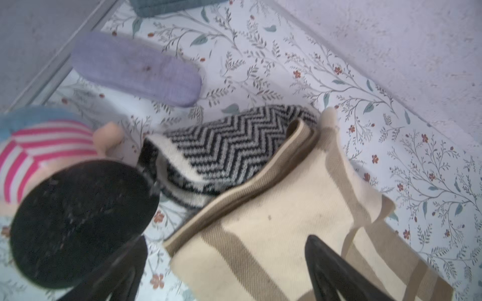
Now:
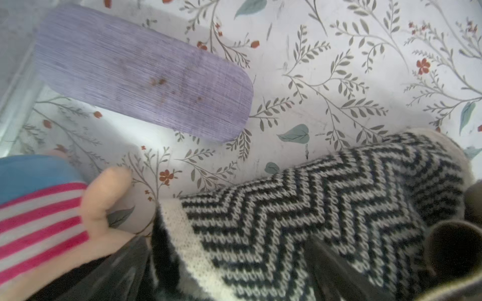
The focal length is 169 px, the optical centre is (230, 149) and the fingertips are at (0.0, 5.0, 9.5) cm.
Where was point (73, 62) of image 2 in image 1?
[97, 57]
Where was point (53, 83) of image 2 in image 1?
[81, 68]
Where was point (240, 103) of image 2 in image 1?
[193, 83]
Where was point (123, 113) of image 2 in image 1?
[123, 87]
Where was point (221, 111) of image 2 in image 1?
[182, 86]
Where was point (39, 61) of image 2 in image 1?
[75, 57]
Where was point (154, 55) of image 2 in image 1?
[144, 56]
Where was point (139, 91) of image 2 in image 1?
[135, 73]
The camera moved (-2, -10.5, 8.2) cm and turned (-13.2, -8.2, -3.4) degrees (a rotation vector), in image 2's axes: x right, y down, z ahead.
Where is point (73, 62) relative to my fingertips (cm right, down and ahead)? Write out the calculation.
Same point in image 1: (97, 57)
Lens distortion: small, but non-square pixels can throw off triangulation
Depth ≈ 11.5 cm
Right of the camera ≈ -10.7 cm
Down from the camera ≈ -5.6 cm
From the fingertips = (right, down, depth) − fingertips = (-10.7, -5.6, 11.5) − (0.0, 5.0, 9.5) = (-10.7, -10.6, 2.0) cm
Between the fingers? no
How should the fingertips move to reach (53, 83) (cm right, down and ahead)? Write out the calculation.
Same point in image 1: (81, 68)
Lens distortion: small, but non-square pixels can throw off triangulation
Depth ≈ 11.9 cm
Right of the camera ≈ -12.5 cm
Down from the camera ≈ -4.4 cm
From the fingertips = (right, down, depth) − fingertips = (-12.5, -4.4, 11.9) − (0.0, 5.0, 9.5) = (-12.5, -9.4, 2.4) cm
Between the fingers? no
